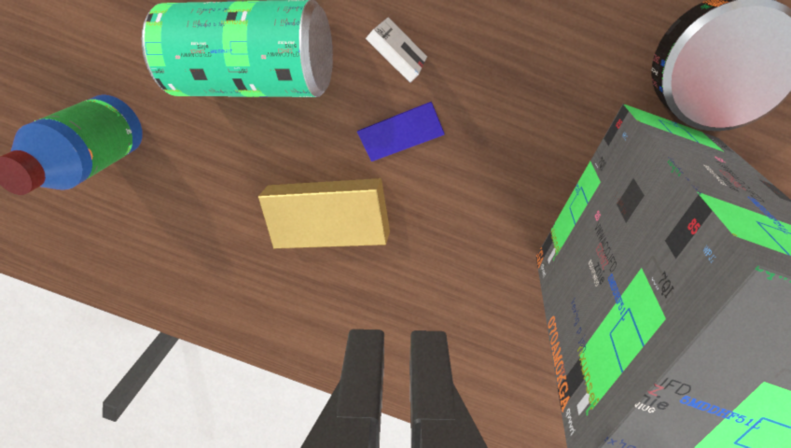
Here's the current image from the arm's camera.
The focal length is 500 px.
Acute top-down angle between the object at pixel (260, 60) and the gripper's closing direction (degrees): 3
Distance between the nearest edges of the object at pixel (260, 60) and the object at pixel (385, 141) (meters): 0.048
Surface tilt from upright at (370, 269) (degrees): 90
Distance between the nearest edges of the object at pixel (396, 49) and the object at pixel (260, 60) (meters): 0.039
